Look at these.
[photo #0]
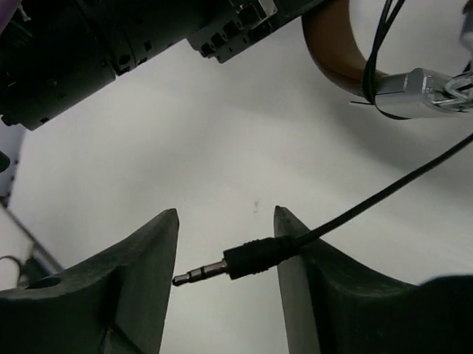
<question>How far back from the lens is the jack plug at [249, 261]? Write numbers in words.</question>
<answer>four inches</answer>
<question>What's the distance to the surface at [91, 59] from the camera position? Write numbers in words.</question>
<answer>six inches</answer>
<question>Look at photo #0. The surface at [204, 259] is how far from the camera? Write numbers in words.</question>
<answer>twelve inches</answer>
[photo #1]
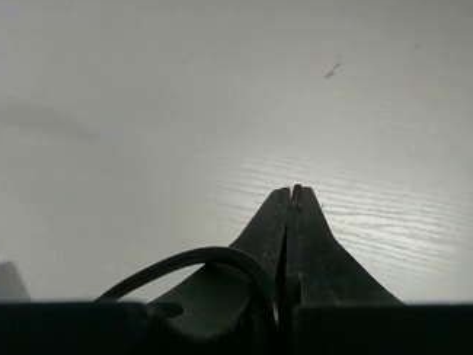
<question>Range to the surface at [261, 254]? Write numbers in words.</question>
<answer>four inches</answer>
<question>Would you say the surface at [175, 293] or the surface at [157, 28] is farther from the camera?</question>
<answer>the surface at [157, 28]</answer>
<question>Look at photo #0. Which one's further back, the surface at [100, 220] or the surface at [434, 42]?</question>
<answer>the surface at [100, 220]</answer>
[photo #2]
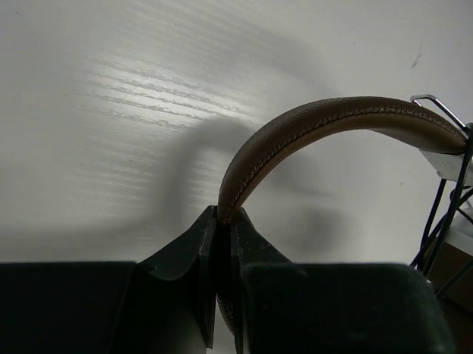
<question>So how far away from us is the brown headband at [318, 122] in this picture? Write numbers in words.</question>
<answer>four inches</answer>
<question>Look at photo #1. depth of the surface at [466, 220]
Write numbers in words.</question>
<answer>seventeen inches</answer>
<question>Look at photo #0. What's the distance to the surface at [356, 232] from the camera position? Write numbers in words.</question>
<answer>nine inches</answer>
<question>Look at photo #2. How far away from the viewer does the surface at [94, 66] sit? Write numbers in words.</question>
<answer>five inches</answer>
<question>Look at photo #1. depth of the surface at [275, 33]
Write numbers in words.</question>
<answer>nineteen inches</answer>
